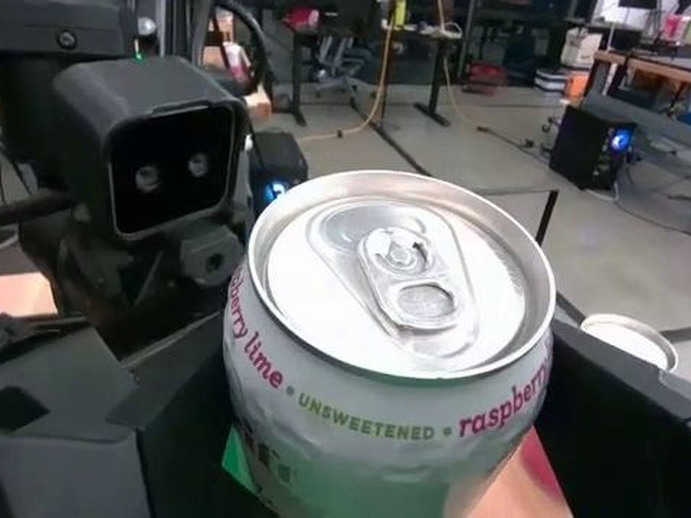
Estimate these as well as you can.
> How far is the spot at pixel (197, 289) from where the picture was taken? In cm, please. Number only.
16.2
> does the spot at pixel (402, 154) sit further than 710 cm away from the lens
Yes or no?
no
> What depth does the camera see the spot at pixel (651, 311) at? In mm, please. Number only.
2020
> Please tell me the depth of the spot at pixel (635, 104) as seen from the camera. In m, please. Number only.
3.110
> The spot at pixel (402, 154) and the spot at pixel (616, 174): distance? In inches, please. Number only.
56.6
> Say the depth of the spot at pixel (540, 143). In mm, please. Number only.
3693
